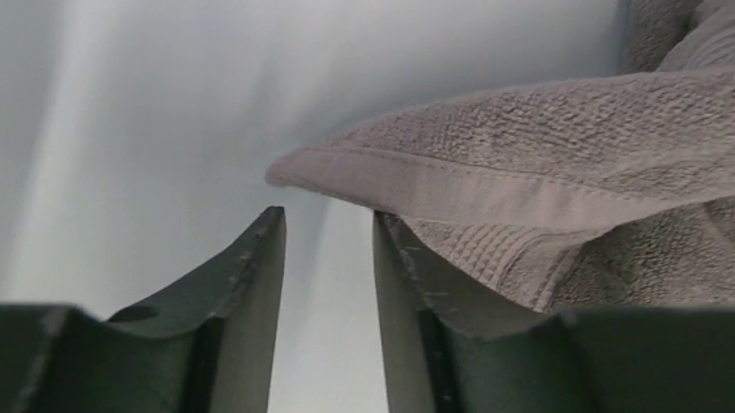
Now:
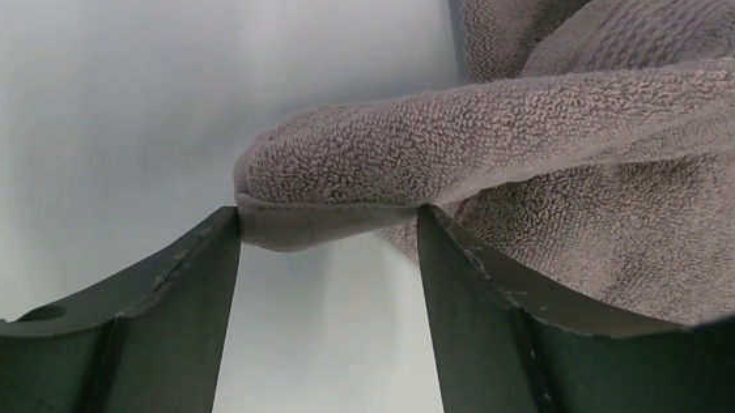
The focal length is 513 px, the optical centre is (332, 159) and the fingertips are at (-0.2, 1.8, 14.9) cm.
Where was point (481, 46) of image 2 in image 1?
[636, 43]
